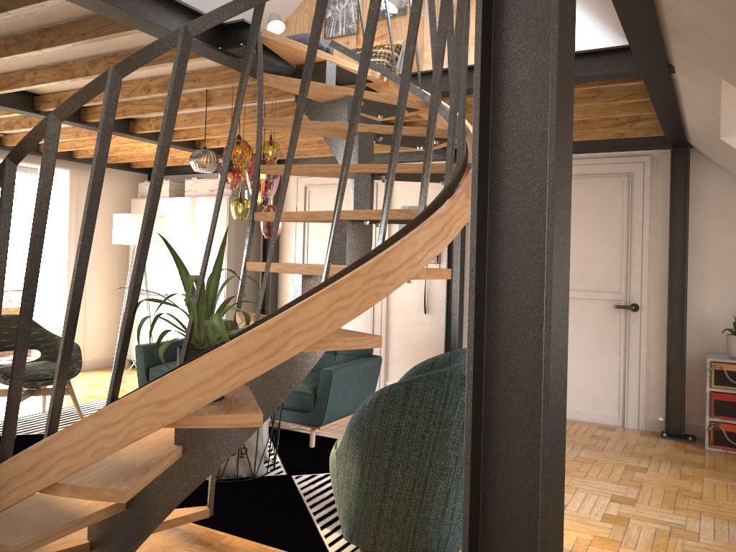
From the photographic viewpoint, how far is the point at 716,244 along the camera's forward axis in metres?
5.13

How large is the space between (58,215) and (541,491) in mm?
6977

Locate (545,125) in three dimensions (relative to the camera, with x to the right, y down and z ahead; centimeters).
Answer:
(30, -21, 106)

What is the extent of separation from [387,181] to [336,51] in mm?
2103

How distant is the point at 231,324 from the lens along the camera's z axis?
2368mm

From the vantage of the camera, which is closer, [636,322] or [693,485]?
[693,485]

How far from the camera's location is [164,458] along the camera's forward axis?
2.20 metres

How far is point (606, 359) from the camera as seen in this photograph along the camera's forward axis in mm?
5496

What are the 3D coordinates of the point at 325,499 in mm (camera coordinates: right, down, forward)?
(-237, 1415, 3591)

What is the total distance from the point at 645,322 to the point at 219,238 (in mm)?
4291

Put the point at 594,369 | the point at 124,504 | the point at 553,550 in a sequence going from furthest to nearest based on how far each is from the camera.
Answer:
1. the point at 594,369
2. the point at 124,504
3. the point at 553,550

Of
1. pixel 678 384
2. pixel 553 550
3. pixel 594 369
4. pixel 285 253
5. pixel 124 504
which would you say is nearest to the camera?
pixel 553 550

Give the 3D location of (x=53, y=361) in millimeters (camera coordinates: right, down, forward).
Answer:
(-2576, 925, 5217)

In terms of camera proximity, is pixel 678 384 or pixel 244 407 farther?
pixel 678 384

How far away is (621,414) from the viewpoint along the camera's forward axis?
17.8 feet

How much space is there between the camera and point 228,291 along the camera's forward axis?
270 inches

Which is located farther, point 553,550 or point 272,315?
point 272,315

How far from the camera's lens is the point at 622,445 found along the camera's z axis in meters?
4.86

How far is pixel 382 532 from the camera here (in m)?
2.83

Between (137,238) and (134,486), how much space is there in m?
4.13

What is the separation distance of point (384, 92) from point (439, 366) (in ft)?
5.48

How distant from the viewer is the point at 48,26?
320 centimetres

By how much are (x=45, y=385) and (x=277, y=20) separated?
413cm
